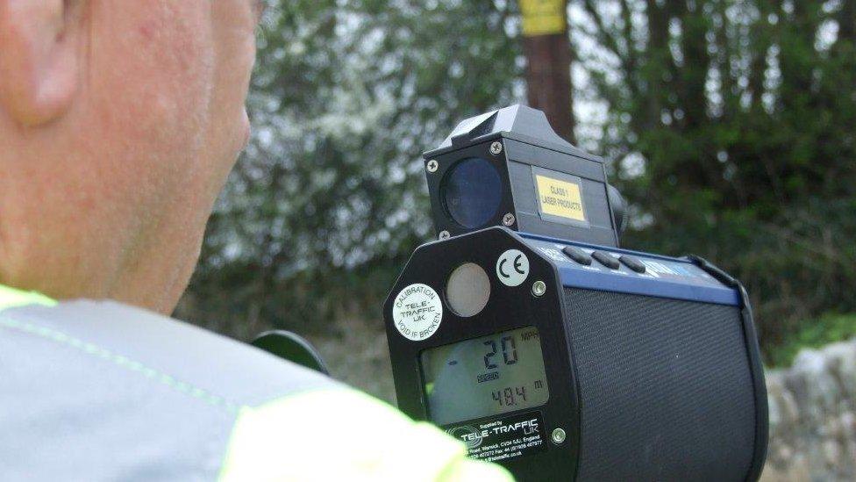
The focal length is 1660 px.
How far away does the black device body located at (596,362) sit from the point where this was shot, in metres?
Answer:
The black device body located at (596,362) appears at a camera distance of 0.727m.
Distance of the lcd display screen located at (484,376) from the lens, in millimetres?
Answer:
The distance between the lens and the lcd display screen located at (484,376) is 754mm.
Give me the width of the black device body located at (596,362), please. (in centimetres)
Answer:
The breadth of the black device body located at (596,362) is about 10.6cm.
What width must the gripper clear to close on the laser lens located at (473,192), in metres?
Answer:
The width of the laser lens located at (473,192) is 0.034m.
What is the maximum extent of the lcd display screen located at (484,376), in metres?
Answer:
The actual length of the lcd display screen located at (484,376) is close to 0.055m.
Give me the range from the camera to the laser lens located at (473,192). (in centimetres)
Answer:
The z-distance from the camera to the laser lens located at (473,192) is 78.7cm.
